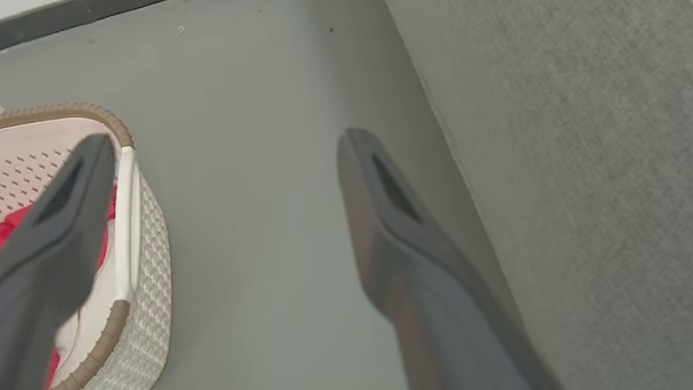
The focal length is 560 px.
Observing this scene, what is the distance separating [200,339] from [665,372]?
1.128 feet

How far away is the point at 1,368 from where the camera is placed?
59 millimetres

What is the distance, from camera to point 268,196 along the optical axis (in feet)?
1.755

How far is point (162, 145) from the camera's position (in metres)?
0.569

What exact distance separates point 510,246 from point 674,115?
0.140m

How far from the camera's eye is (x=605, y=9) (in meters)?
0.212

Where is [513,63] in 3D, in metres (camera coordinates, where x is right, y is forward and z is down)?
(0.069, 0.260, -0.057)

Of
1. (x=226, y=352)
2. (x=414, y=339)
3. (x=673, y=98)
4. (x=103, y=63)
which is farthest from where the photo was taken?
(x=103, y=63)

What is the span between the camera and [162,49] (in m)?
0.630

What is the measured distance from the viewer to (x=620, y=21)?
20.7cm

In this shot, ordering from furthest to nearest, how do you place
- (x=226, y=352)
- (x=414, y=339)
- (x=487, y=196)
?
(x=226, y=352), (x=487, y=196), (x=414, y=339)

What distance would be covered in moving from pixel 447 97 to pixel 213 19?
1.262 feet

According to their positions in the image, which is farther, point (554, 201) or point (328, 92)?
point (328, 92)

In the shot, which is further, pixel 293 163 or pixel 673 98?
pixel 293 163

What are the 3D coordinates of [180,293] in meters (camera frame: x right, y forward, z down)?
(-0.145, 0.498, 0.089)

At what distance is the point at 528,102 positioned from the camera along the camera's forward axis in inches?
10.14

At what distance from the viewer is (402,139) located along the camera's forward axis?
1.808ft

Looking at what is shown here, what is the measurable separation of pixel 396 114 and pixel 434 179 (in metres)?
0.077

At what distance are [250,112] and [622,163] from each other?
41.5 cm

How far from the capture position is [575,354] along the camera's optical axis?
0.943 ft

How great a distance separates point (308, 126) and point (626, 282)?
14.78 inches

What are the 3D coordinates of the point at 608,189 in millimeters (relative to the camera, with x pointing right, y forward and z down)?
(88, 225, -3)

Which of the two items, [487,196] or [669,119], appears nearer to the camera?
[669,119]
